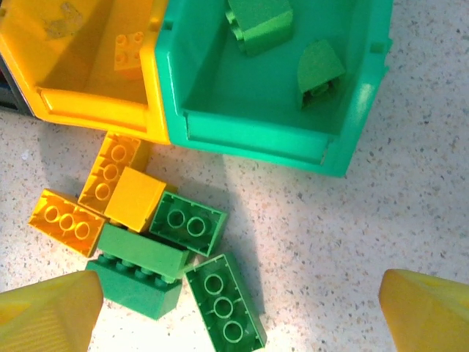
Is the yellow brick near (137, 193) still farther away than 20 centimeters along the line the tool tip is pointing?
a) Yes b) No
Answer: b)
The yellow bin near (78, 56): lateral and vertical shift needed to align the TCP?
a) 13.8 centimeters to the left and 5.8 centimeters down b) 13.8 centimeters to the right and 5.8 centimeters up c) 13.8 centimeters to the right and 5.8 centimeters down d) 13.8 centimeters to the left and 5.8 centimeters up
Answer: d)
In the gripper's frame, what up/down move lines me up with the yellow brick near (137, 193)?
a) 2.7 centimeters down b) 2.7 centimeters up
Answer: a)
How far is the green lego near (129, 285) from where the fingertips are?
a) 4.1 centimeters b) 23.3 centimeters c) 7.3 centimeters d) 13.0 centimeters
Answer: d)
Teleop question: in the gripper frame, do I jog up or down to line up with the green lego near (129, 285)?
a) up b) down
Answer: b)
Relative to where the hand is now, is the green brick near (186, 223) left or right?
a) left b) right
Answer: a)
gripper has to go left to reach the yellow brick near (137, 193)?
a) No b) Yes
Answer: b)
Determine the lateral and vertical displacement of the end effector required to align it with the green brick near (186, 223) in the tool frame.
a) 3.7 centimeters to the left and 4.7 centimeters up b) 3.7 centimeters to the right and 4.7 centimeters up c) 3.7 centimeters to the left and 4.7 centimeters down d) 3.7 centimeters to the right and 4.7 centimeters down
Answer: c)
